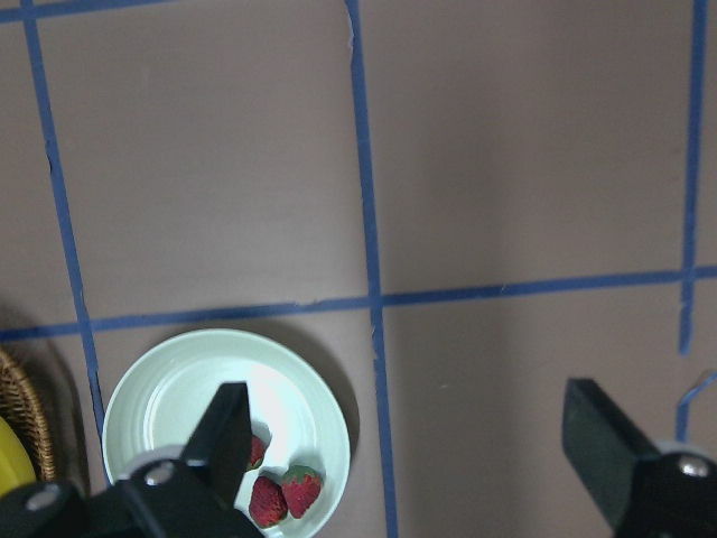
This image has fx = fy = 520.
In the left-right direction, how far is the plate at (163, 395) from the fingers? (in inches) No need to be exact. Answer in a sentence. Measured sideways from the fingers, the position of the plate at (163, 395) is 7 inches to the left.
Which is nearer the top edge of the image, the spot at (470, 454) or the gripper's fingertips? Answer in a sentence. The gripper's fingertips are nearer the top of the image than the spot at (470, 454).
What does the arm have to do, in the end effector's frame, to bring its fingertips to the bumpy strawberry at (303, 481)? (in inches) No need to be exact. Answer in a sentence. The TCP reaches the bumpy strawberry at (303, 481) after a tool-frame translation of 3 inches to the left, 7 inches down and 8 inches forward.
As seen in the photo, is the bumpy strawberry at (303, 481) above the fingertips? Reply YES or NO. NO.
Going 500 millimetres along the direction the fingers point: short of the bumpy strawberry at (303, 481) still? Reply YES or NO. NO
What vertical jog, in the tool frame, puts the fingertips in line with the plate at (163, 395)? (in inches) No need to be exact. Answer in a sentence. The up/down move of the end effector in its own frame that lines it up with the plate at (163, 395) is 5 inches down.
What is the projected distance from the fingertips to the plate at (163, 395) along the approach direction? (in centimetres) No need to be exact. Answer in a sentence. Measured along the approach axis, the fingertips are short of the plate at (163, 395) by 24 centimetres.
